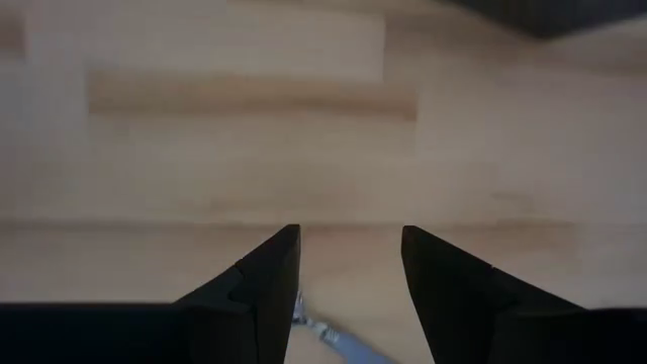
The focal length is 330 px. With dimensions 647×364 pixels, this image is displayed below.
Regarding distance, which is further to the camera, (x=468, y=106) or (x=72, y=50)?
(x=468, y=106)

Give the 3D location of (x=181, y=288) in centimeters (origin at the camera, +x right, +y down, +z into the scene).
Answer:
(-9.4, 6.7, 21.2)

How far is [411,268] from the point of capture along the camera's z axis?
0.312 feet

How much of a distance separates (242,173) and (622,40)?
290 millimetres

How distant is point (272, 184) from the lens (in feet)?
0.70

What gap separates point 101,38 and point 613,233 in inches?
15.15

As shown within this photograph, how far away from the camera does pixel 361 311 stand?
232mm

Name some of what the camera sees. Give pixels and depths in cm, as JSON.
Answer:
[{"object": "spoon", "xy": [326, 335], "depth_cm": 22.7}]

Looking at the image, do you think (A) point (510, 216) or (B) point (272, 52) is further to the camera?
(A) point (510, 216)

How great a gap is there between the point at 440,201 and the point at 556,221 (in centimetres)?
9.8

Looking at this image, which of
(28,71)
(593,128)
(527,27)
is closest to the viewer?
(28,71)

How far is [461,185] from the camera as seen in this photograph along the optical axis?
0.763 ft

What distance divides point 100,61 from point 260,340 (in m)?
0.20

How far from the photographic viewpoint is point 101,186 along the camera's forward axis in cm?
19.8

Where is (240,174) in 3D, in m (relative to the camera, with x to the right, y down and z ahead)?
(-0.055, -0.007, 0.209)

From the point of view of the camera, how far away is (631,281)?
0.865 feet

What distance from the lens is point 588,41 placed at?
234 mm

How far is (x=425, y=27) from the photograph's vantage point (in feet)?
0.71
